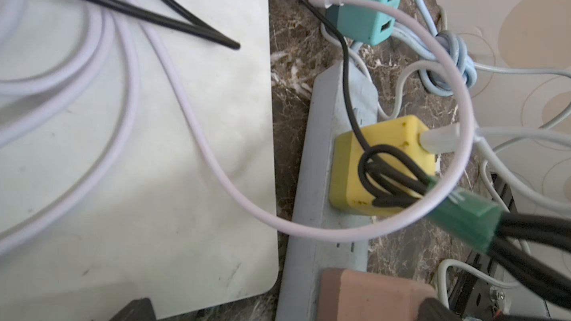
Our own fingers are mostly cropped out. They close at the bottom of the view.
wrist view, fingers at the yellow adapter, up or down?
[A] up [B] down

A

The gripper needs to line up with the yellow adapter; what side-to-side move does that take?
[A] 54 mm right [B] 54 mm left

A

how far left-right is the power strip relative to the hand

16 mm right

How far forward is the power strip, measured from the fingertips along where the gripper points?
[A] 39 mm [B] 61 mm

A

